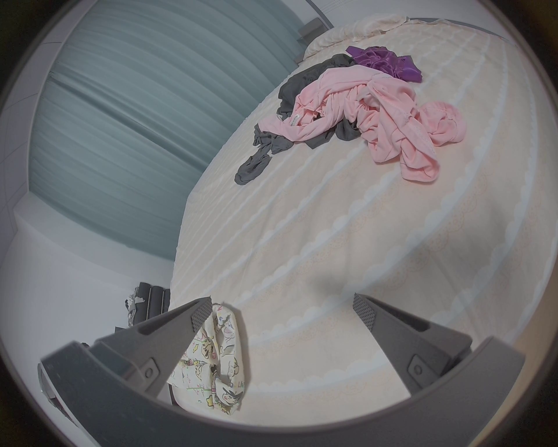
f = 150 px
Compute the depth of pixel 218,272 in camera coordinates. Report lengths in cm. roughly 35.0 cm
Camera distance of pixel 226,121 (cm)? roughly 118.9 cm
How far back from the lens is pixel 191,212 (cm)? roughly 86.6 cm
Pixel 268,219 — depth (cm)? roughly 29.9 cm
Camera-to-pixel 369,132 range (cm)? roughly 17.1 cm
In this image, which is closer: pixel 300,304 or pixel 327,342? pixel 327,342
